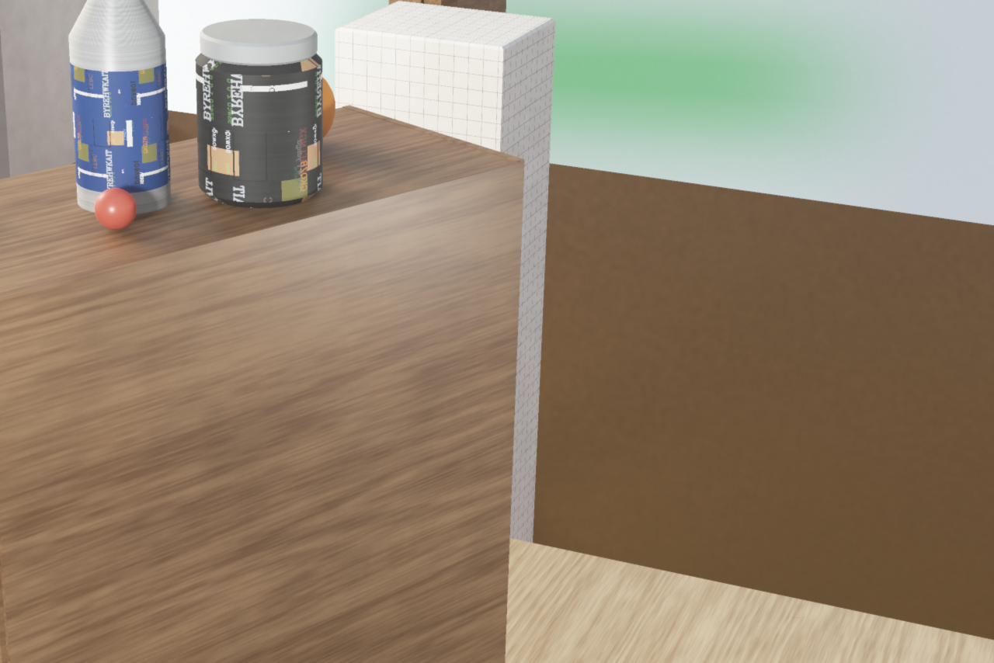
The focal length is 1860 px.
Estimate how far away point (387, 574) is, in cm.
139.6
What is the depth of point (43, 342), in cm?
111.2
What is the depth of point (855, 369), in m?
4.606
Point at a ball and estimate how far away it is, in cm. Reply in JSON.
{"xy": [115, 209], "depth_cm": 118.4}
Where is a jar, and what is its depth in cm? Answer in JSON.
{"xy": [259, 112], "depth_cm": 122.0}
